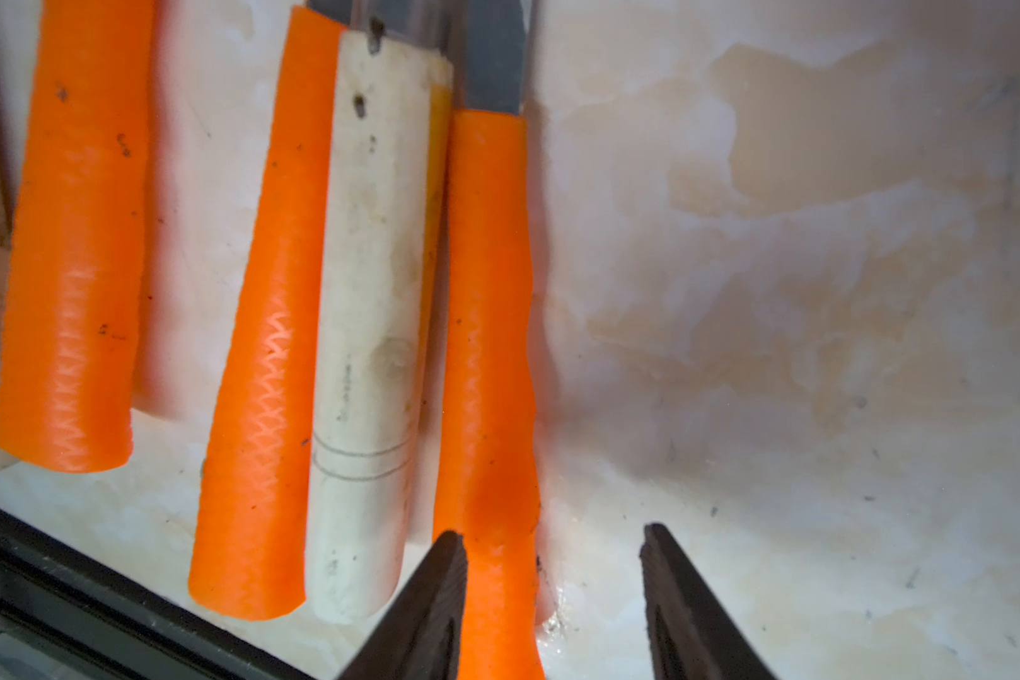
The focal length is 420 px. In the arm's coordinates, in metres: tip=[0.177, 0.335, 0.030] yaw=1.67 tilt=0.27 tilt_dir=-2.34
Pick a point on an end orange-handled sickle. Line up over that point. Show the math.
End orange-handled sickle: pixel (486, 503)
Where the gripper would land: (571, 496)
Error right in the image ≈ -0.019 m
Error up in the image ≈ 0.006 m
Image right, in the arm's axes = (cos(yaw), sin(yaw)) = (cos(1.67), sin(1.67)) = (-0.099, 0.995)
Image up, in the arm's axes = (-sin(yaw), cos(yaw)) = (-0.995, -0.099)
Move = error right * image right + error up * image up = -0.019 * (-0.099, 0.995) + 0.006 * (-0.995, -0.099) = (-0.004, -0.019) m
Goal = tip + move = (0.177, 0.335) + (-0.004, -0.019) = (0.173, 0.316) m
Distance to move = sqrt((-0.004)^2 + (-0.019)^2) = 0.019 m
Already lined up (within 0.02 m)? 0.019 < 0.02, so yes
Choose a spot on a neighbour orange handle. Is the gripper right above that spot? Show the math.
Neighbour orange handle: pixel (247, 564)
Where the gripper would land: (571, 496)
Error right in the image ≈ -0.082 m
Error up in the image ≈ -0.014 m
Image right, in the arm's axes = (cos(yaw), sin(yaw)) = (cos(1.67), sin(1.67)) = (-0.099, 0.995)
Image up, in the arm's axes = (-sin(yaw), cos(yaw)) = (-0.995, -0.099)
Move = error right * image right + error up * image up = -0.082 * (-0.099, 0.995) + (-0.014) * (-0.995, -0.099) = (0.022, -0.080) m
Goal = tip + move = (0.177, 0.335) + (0.022, -0.080) = (0.199, 0.255) m
Distance to move = sqrt(0.022^2 + (-0.080)^2) = 0.083 m
Lined up (within 0.02 m)? 0.083 >= 0.02, so no
